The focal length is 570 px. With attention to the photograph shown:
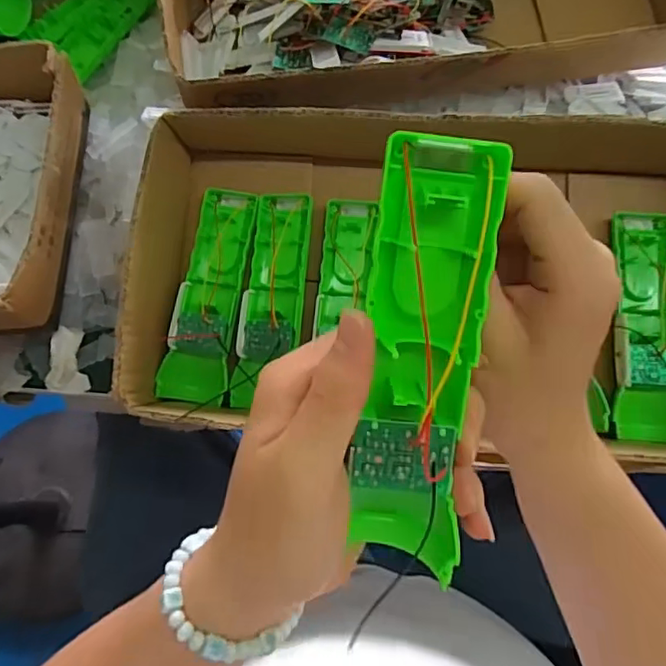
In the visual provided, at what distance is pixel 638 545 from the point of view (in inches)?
10.69

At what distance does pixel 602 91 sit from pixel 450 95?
13.7 centimetres

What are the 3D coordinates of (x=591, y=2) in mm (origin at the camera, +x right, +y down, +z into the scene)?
(223, -285, 466)

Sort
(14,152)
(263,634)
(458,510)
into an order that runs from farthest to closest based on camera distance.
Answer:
(14,152) → (263,634) → (458,510)

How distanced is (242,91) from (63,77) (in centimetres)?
13.4

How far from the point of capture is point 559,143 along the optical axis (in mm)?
379

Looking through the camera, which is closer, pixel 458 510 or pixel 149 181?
pixel 458 510

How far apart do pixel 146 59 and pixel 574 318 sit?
454 mm

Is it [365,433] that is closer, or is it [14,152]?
[365,433]

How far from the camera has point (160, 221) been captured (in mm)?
408

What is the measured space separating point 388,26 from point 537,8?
0.160 metres

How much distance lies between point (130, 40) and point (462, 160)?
1.405 feet

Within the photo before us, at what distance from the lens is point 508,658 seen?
391 millimetres

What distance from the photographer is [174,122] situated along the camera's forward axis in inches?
15.40

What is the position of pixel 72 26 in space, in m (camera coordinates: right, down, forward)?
(-0.243, -0.285, 0.500)

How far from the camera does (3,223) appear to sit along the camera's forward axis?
0.438m

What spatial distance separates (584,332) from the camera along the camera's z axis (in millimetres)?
205

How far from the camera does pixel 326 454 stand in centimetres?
19.5

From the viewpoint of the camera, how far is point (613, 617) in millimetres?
293

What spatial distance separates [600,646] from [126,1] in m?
0.610

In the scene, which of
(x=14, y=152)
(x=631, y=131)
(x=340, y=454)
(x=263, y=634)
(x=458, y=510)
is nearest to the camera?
(x=340, y=454)

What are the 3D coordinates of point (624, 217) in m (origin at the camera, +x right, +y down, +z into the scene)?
(0.222, -0.089, 0.431)
